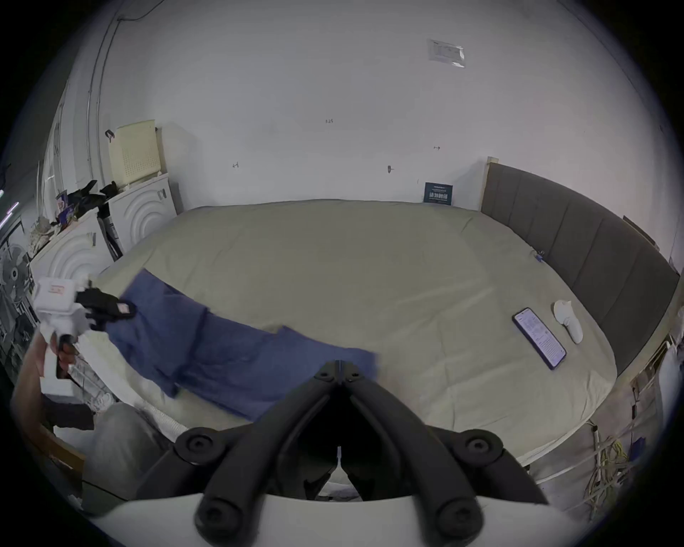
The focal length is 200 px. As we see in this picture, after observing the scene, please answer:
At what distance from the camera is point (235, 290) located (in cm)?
45.7

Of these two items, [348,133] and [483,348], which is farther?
[348,133]

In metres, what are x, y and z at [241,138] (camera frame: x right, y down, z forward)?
(-0.632, -0.854, 0.988)

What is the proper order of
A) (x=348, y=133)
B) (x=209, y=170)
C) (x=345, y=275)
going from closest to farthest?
(x=345, y=275)
(x=348, y=133)
(x=209, y=170)

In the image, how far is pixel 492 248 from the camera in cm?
57.3

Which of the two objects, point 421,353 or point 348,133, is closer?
point 421,353

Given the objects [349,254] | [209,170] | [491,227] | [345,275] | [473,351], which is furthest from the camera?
[209,170]

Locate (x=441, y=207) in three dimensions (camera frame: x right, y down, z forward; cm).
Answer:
(55.6, -37.4, 100.8)

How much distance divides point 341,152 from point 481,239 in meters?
0.854

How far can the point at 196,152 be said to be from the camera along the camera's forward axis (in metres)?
1.038

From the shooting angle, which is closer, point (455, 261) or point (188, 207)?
point (455, 261)

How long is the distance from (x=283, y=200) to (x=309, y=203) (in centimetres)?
26.8

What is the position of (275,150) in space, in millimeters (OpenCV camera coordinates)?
(-402, -745, 1030)

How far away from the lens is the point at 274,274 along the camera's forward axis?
0.509 meters

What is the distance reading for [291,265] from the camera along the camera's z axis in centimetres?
54.0

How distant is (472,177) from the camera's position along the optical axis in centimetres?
96.2

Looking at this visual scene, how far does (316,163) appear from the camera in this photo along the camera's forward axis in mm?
1060

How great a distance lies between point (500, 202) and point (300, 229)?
96.2 centimetres

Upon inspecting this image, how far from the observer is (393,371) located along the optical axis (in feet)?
0.955

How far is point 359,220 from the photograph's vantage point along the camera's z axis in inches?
31.64

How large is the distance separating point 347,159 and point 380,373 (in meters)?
1.095

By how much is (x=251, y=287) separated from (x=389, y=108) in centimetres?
110.3

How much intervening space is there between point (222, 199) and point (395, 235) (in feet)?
4.117
